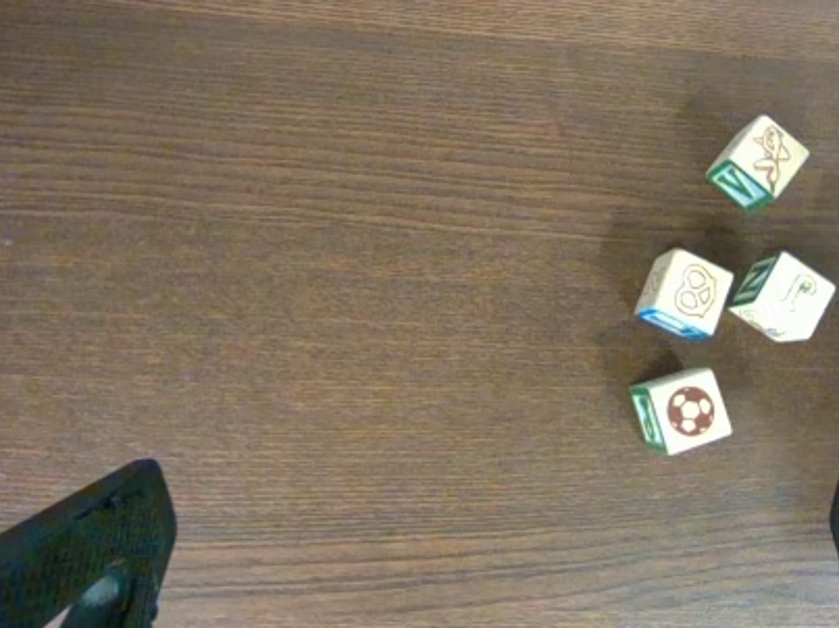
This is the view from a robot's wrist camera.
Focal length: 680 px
How far does the hand have to reach forward to get level with the blue-edged block near (652, 315)? Answer in inches.
7.8 inches
Lateral offset, tool tip to the blue-edged block near (652, 315)? Answer in inches.
right by 2.6 inches
